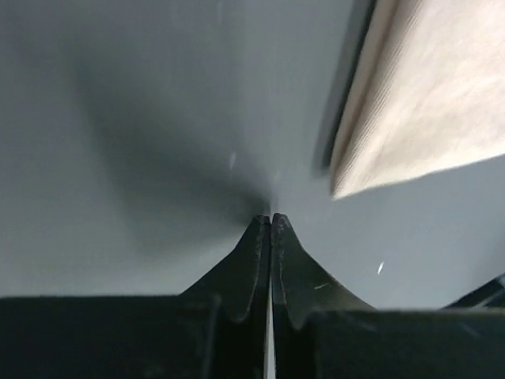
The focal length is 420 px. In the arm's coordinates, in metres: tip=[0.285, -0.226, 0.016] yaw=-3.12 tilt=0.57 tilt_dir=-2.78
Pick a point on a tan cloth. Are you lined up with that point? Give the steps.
Tan cloth: at (481, 63)
Where the gripper would land: (263, 216)
Gap right in the picture: about 0.089 m
Gap up in the picture: about 0.041 m
Picture right, in the arm's axes = (cos(yaw), sin(yaw)) = (cos(-3.12), sin(-3.12)) = (-1.000, -0.022)
Picture up, in the arm's axes = (-sin(yaw), cos(yaw)) = (0.022, -1.000)
Move = gap right * picture right + gap up * picture up = 0.089 * (-1.000, -0.022) + 0.041 * (0.022, -1.000) = (-0.088, -0.043) m
Goal = tip + move = (0.285, -0.226) + (-0.088, -0.043) = (0.197, -0.269) m
Length of the move = sqrt((-0.088)^2 + (-0.043)^2) = 0.098 m
Lined up (within 0.02 m)? 0.098 >= 0.02, so no
